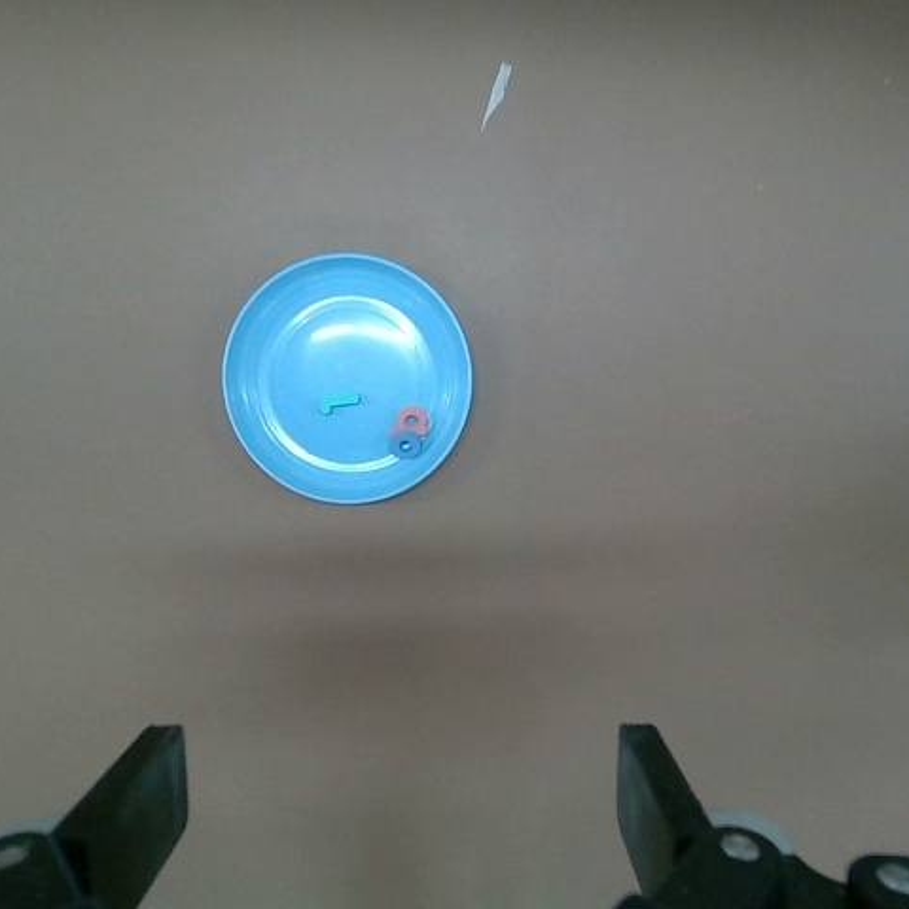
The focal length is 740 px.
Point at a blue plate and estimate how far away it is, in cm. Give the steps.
Location: (296, 341)
Endpoints: (222, 379), (472, 379)
Apparent span = 472 - 222 = 250 px
True span: about 19.8 cm
Depth = focal length * true span / apparent span = 740 * 19.8 / 250 = 58.6 cm
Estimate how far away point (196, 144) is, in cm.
57.9
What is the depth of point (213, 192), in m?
0.584
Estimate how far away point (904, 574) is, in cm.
64.2
